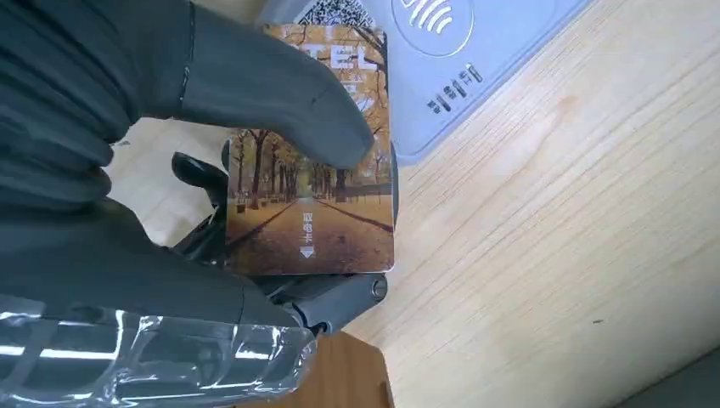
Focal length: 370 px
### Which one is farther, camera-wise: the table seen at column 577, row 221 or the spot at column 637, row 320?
The spot at column 637, row 320 is further.

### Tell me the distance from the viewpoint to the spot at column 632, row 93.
About 7.1in from the camera.

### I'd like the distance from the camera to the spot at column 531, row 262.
I'd estimate 9.4in.

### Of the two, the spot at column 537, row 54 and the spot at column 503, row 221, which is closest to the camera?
Pretty sure it's the spot at column 537, row 54.

